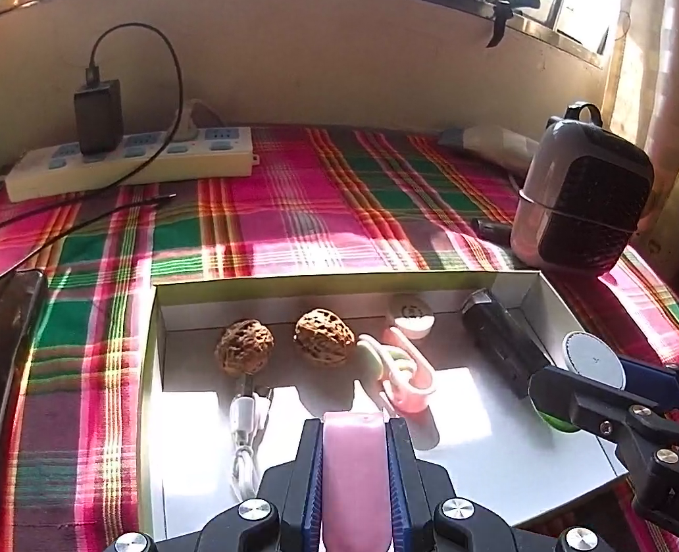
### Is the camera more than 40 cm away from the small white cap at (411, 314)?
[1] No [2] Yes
[1]

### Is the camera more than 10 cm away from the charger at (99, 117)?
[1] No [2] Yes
[2]

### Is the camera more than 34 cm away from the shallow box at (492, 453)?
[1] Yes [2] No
[2]

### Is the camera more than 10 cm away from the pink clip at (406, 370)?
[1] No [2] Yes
[2]

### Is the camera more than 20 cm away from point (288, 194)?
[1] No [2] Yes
[2]

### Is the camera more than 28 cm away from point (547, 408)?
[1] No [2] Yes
[1]

